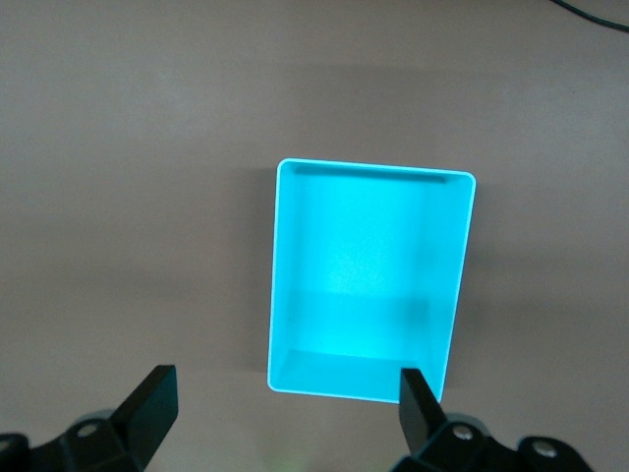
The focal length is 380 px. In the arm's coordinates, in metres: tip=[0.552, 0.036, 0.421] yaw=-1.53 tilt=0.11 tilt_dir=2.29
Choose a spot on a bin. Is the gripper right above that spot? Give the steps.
Bin: pixel (369, 279)
Spot straight below the gripper: (329, 229)
Offset right in the image: about 0.058 m
Offset up in the image: about -0.074 m
Image right, in the arm's axes = (cos(yaw), sin(yaw)) = (cos(-1.53), sin(-1.53)) = (0.041, -0.999)
Image up, in the arm's axes = (-sin(yaw), cos(yaw)) = (0.999, 0.041)
Move = offset right * image right + offset up * image up = 0.058 * (0.041, -0.999) + (-0.074) * (0.999, 0.041) = (-0.072, -0.061) m
New position = tip + move = (0.552, 0.036) + (-0.072, -0.061) = (0.480, -0.025) m
Distance to move = sqrt((-0.072)^2 + (-0.061)^2) = 0.094 m
Lined up (within 0.02 m)? 0.094 >= 0.02, so no
